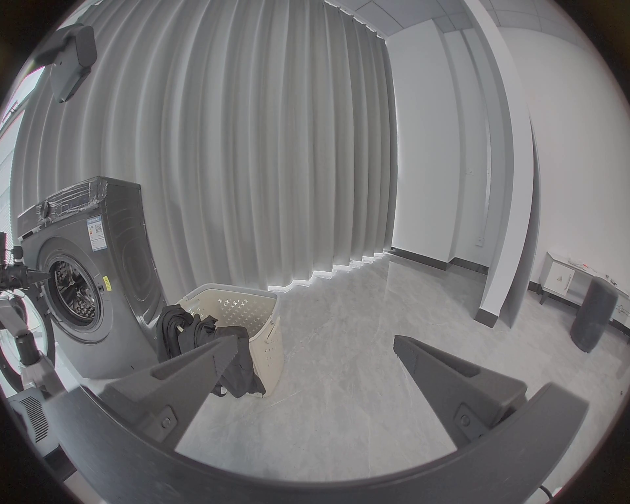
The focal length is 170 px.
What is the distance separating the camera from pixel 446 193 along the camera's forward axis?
1387mm

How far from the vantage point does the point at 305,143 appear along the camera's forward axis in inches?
41.88

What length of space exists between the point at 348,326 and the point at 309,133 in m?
1.281

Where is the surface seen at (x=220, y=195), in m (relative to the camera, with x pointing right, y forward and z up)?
(-0.542, 0.871, 0.319)

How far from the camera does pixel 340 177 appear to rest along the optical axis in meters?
1.349

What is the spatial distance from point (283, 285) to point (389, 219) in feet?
4.754

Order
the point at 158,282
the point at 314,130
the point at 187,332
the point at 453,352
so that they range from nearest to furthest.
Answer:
1. the point at 187,332
2. the point at 453,352
3. the point at 158,282
4. the point at 314,130

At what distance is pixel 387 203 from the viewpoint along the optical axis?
181.4 centimetres

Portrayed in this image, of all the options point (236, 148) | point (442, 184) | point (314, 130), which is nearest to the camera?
point (236, 148)

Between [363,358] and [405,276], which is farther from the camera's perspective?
[405,276]

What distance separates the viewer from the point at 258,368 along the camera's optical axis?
0.426 meters

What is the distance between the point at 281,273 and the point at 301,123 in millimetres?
1096

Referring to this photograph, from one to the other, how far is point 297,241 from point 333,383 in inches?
37.64

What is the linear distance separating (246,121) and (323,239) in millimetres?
1019

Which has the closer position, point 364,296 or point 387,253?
point 364,296

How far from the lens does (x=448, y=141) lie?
120.2 cm

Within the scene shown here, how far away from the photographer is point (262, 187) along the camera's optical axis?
3.385 feet

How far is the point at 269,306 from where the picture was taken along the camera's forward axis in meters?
0.627

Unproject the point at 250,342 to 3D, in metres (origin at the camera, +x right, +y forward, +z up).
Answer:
(-0.162, 0.383, -0.229)

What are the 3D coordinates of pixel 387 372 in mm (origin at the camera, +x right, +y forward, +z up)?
(309, 605, -522)

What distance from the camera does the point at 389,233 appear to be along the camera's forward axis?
1.984 metres

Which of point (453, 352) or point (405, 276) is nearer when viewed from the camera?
point (453, 352)

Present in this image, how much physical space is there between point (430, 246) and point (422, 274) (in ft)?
1.247
